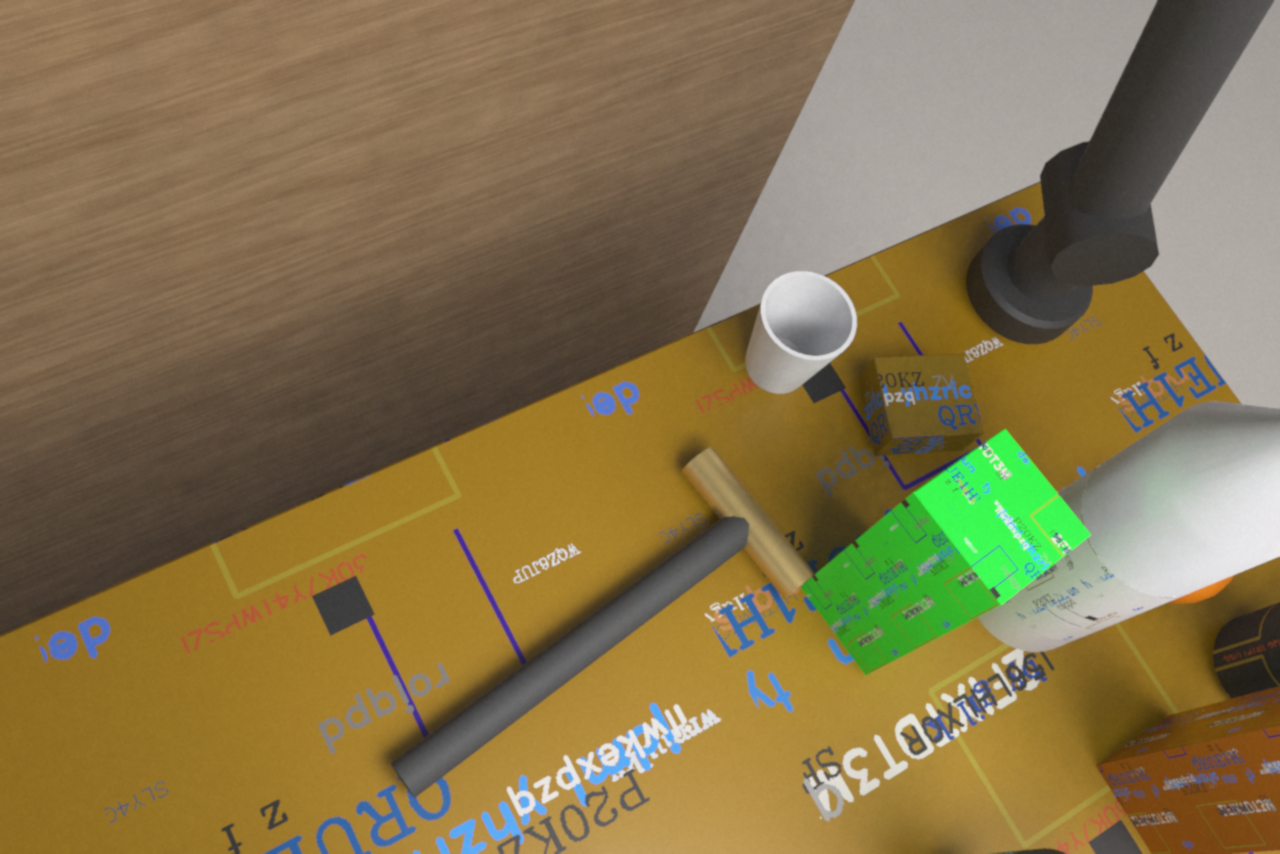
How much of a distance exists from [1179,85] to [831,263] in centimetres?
126.0

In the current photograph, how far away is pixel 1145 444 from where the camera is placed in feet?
2.07

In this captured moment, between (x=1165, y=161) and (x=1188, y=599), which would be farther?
(x=1188, y=599)

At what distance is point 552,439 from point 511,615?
12.6 cm

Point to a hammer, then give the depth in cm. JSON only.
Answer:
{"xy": [616, 620], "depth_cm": 73.7}

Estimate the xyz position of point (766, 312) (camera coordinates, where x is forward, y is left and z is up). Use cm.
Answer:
(81.8, -8.9, 8.0)

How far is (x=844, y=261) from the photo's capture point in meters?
1.91

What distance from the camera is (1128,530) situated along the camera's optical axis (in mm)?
637

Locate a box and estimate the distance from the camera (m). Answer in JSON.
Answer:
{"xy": [945, 555], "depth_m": 0.620}

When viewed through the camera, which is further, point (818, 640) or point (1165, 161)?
point (818, 640)

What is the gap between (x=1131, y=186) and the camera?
0.74 meters

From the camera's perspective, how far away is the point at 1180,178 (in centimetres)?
211.4

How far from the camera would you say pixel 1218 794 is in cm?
68.3

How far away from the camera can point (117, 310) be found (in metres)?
0.98

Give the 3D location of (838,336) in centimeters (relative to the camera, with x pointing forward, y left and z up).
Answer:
(80.8, -13.7, 6.3)

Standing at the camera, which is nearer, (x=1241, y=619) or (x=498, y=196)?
(x=1241, y=619)

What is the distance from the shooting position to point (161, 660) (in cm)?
70.3

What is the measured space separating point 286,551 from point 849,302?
40.5cm

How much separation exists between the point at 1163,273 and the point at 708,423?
1495mm
